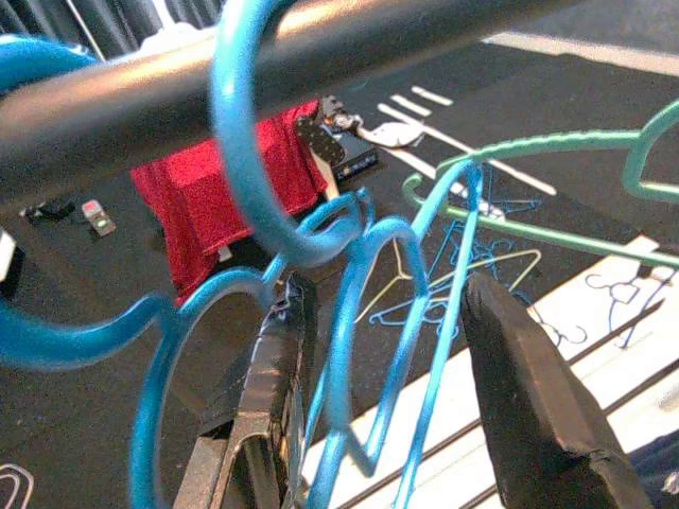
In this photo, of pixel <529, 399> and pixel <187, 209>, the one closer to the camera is pixel <529, 399>.
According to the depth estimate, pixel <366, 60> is 8.1 cm from the camera.
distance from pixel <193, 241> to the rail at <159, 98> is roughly 124.2 cm
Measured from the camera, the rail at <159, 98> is 7.6 cm away.
